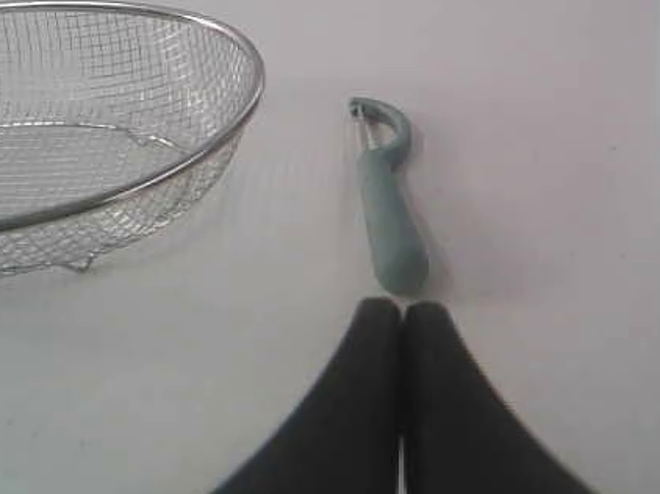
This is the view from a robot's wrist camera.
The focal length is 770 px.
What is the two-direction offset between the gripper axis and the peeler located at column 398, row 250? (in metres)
It's 0.001 m left and 0.086 m down.
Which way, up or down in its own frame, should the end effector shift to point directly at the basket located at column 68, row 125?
Move down.
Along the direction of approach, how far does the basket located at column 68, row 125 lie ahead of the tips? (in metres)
About 0.357 m, forward only.
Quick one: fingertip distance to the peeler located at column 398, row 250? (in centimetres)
That's about 22.1 cm.
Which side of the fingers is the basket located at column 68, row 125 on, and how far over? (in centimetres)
About 20.4 cm left.
